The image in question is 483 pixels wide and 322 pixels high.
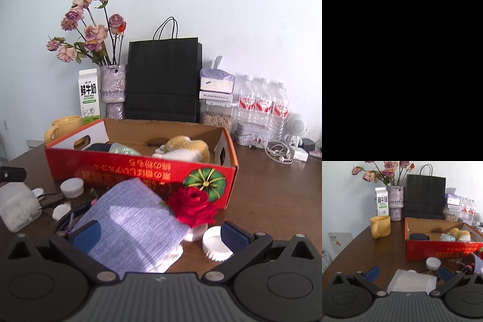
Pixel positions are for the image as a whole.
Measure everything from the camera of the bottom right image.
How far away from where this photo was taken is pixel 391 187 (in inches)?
19.87

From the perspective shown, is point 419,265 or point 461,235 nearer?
point 419,265

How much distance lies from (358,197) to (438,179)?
2.097ft

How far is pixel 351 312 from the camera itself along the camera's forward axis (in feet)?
0.115

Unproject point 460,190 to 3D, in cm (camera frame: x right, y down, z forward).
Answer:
(44.8, -40.3, 53.6)

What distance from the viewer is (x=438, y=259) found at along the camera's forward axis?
0.246 metres

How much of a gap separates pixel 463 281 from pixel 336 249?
1300mm

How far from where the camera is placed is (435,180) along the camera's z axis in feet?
1.518

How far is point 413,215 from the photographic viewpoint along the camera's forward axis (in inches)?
23.24

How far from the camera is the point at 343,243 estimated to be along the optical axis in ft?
3.033

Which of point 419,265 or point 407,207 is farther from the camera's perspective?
point 407,207

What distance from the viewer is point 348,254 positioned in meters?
0.293

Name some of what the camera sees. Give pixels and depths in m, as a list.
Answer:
- yellow mug (380, 226): 0.380 m
- pale green packet (447, 238): 0.264 m
- black paper bag (424, 198): 0.529 m
- translucent white container (411, 281): 0.157 m
- white cap (433, 263): 0.233 m
- yellow-white plush toy (460, 234): 0.333 m

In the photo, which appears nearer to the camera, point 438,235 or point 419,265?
point 419,265

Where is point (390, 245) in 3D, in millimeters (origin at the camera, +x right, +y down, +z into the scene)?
(-46, 15, 348)

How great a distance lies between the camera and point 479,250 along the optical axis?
24.1 cm

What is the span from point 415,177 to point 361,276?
602 millimetres

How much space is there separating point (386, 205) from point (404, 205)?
0.115 metres
